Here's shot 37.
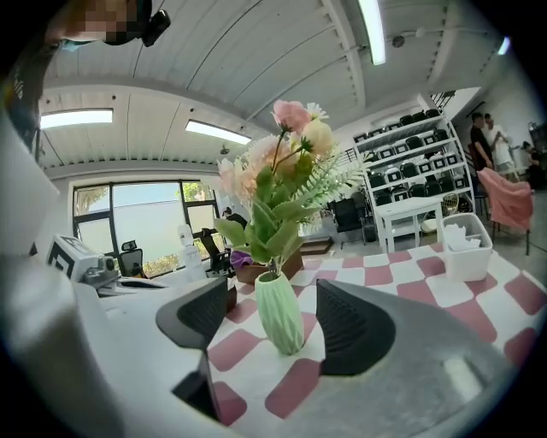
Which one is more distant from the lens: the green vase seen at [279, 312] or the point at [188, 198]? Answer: The point at [188, 198]
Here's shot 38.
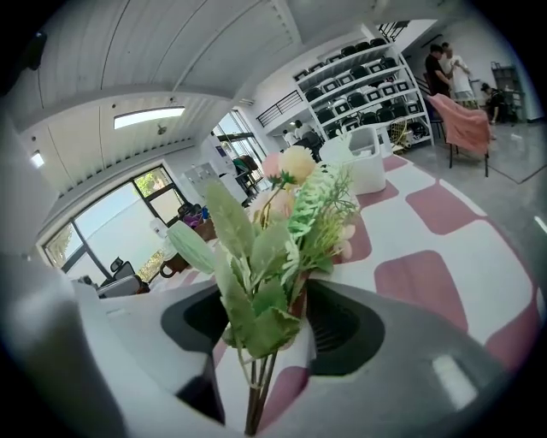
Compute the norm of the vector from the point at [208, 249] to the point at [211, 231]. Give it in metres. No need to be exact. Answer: 0.2m
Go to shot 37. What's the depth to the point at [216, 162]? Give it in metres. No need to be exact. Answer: 3.3m
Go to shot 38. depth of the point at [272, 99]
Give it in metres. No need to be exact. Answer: 4.5m
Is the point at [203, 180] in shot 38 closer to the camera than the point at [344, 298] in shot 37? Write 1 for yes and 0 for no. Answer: 0
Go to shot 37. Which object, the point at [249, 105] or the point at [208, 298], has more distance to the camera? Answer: The point at [249, 105]
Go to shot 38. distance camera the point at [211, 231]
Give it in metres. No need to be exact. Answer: 0.4m
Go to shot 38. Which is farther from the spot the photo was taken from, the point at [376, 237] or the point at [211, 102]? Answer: The point at [211, 102]
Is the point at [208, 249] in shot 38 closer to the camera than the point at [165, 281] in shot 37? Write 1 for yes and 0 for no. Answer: 1
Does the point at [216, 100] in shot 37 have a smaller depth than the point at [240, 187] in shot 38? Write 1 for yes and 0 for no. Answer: 1
